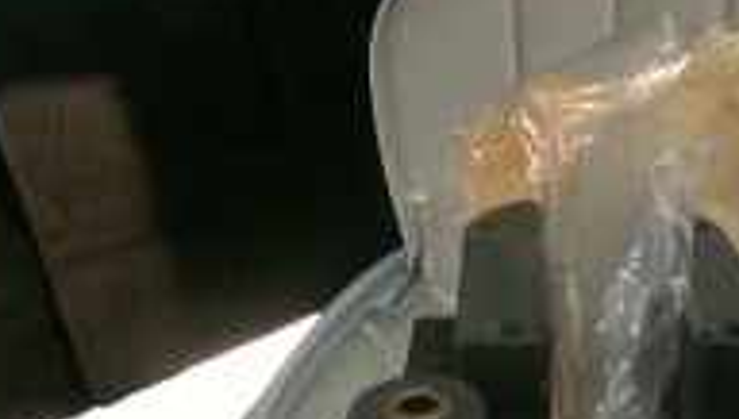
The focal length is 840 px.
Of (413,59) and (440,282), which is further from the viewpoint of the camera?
(440,282)

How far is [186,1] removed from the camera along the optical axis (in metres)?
1.16

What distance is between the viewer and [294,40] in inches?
49.53

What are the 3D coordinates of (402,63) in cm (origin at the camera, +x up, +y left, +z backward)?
(5.0, -1.2, -29.0)

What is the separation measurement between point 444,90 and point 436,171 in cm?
3.3

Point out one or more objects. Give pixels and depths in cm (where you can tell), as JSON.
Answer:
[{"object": "lid", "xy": [571, 1], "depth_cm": 25.0}, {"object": "crumpled clear plastic wrapper", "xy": [633, 271]}]

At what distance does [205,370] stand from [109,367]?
0.14 m

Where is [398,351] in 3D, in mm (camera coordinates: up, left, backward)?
(-53, -12, -314)

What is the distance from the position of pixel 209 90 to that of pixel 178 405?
18.92 inches

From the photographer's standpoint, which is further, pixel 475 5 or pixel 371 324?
pixel 371 324

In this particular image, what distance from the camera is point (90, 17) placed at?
111.4cm

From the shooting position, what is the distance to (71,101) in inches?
45.11

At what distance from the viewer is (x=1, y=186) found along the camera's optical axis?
1.15 metres

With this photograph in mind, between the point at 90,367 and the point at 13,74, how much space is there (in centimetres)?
44.9

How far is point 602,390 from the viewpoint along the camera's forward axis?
3.35 inches

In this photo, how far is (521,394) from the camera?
7.8 centimetres

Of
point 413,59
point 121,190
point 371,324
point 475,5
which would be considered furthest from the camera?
point 121,190

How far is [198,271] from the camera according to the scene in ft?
4.39
